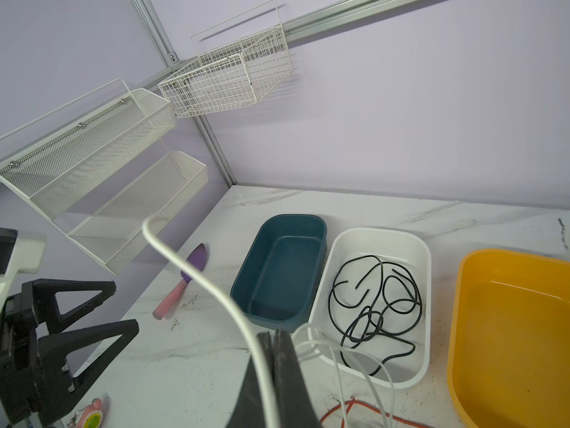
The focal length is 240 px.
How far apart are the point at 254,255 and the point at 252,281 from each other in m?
0.052

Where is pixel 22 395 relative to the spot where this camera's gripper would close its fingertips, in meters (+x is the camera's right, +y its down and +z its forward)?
(-0.206, 0.089, 0.090)

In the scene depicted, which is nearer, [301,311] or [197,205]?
[301,311]

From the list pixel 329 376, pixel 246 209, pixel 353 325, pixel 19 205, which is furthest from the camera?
pixel 246 209

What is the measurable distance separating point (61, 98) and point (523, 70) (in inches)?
33.75

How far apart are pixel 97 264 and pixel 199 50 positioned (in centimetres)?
58.6

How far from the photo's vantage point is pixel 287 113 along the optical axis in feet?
2.062

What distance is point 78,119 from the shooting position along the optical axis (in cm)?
50.8

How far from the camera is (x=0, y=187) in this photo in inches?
17.04

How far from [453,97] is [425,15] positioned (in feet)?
0.462

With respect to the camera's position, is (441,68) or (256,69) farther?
(256,69)

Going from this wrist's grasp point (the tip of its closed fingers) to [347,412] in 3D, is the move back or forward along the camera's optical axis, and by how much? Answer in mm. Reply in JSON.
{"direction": "forward", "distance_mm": 259}

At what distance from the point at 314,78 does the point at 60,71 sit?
0.550m

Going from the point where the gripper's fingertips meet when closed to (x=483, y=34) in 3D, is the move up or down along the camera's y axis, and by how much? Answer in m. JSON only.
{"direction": "up", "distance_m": 0.305}

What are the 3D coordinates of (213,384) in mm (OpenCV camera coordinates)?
(-129, 286, 432)

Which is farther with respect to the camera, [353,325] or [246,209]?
[246,209]

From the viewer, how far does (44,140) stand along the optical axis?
0.457m

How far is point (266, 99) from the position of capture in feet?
2.069

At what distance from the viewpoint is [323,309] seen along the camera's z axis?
0.433 m

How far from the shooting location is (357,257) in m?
0.517

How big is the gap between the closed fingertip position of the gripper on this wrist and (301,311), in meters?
0.329

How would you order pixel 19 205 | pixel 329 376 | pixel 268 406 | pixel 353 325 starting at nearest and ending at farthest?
pixel 268 406
pixel 329 376
pixel 353 325
pixel 19 205

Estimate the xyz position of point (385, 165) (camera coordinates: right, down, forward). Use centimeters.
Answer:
(24.4, -11.2, 60.1)

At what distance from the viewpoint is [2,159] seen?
420mm

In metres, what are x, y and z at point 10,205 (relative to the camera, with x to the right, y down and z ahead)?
(-0.552, -0.016, 0.447)

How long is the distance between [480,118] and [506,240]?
212 mm

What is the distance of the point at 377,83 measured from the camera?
1.602 feet
